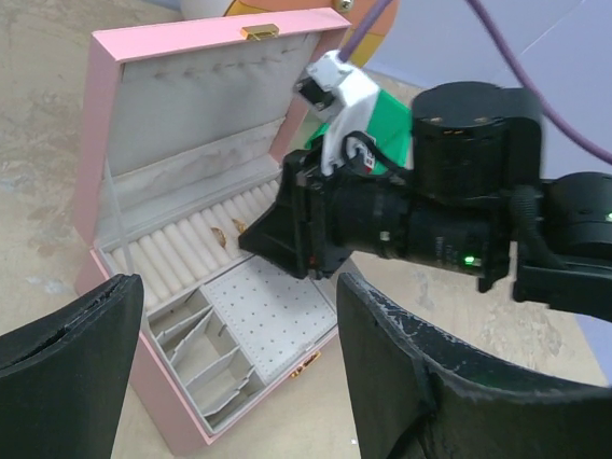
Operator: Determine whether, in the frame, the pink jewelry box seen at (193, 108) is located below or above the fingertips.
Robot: above
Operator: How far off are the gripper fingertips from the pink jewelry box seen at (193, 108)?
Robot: ~23.0 cm
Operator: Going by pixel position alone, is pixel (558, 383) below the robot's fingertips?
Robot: yes
